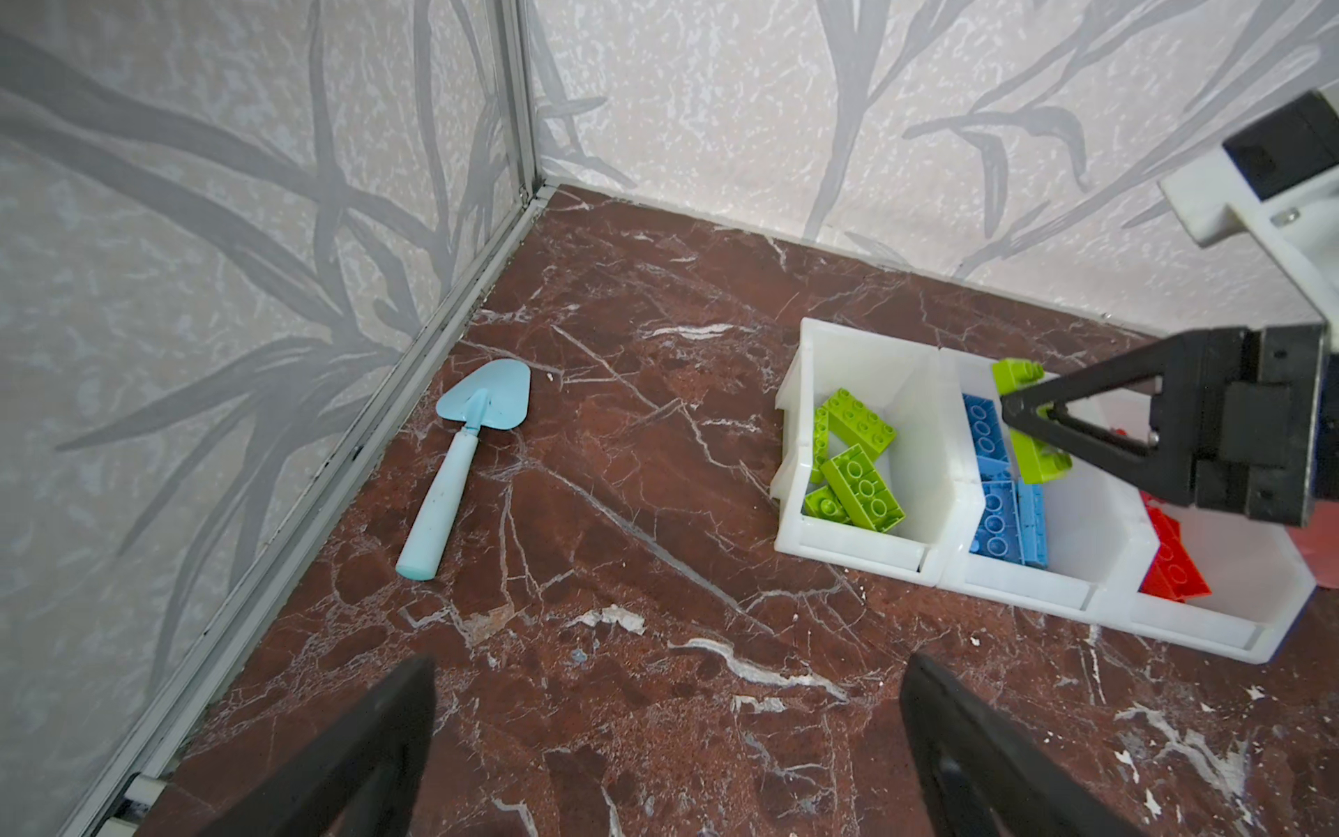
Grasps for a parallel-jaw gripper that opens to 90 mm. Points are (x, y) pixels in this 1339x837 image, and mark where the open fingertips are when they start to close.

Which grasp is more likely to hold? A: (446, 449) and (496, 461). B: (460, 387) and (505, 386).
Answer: A

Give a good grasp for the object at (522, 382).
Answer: [[416, 476], [504, 476]]

